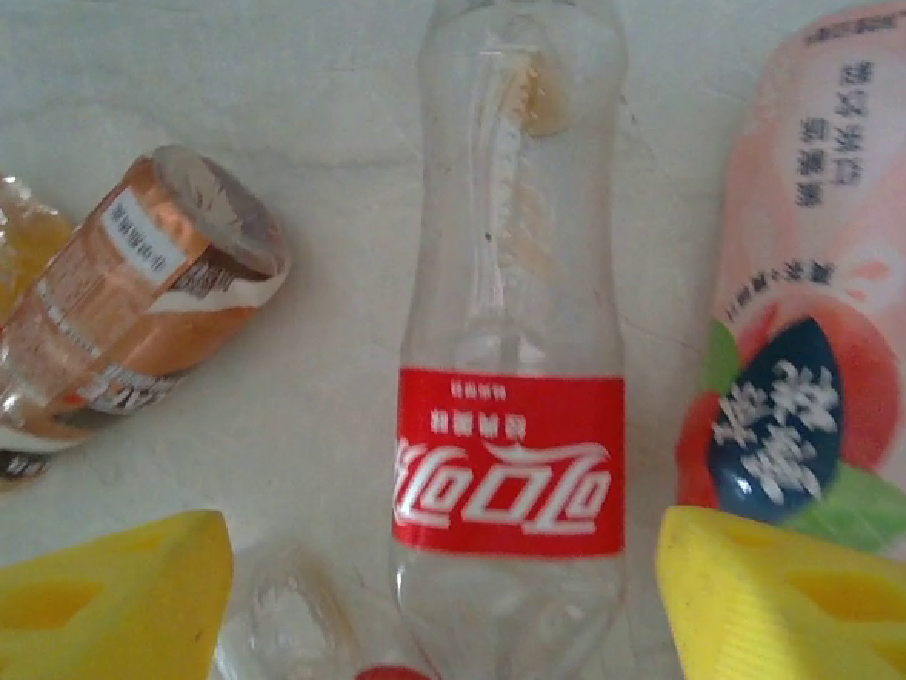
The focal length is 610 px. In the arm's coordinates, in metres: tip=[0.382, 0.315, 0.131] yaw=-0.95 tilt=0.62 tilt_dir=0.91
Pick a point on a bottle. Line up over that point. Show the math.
Bottle: pixel (506, 568)
Spot straight below the gripper: (488, 485)
Gap right in the picture ≈ 0.003 m
Gap up in the picture ≈ -0.021 m
Picture right, in the arm's axes = (cos(yaw), sin(yaw)) = (cos(-0.95), sin(-0.95)) = (0.582, -0.813)
Picture up, in the arm's axes = (-sin(yaw), cos(yaw)) = (0.813, 0.582)
Move = gap right · picture right + gap up · picture up = 0.003 · (0.582, -0.813) + (-0.021) · (0.813, 0.582) = (-0.015, -0.015) m
Goal = tip + move = (0.382, 0.315) + (-0.015, -0.015) = (0.367, 0.300) m
Length of the move = √((-0.015)² + (-0.015)²) = 0.021 m
Lined up already (within 0.02 m)? 0.021 ≥ 0.02, so no
